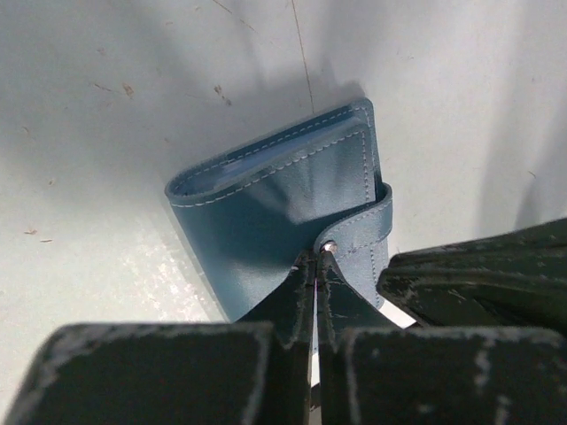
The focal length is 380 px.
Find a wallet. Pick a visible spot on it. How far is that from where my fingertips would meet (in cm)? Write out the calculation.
Where the fingertips would meet: at (316, 262), depth ≈ 14.9 cm
Wallet: at (291, 194), depth ≈ 13.2 cm
Ahead = object depth - fingertip depth = 13.2 - 14.9 = -1.7 cm
Right of the fingertips ≈ -0.9 cm
Down from the fingertips ≈ -2.5 cm
Distance = √(ahead² + right² + down²) = √((-1.7)² + (-0.9)² + (-2.5)²) = 3.2 cm
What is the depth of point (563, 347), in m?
0.034
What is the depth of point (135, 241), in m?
0.126
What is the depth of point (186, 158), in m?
0.122
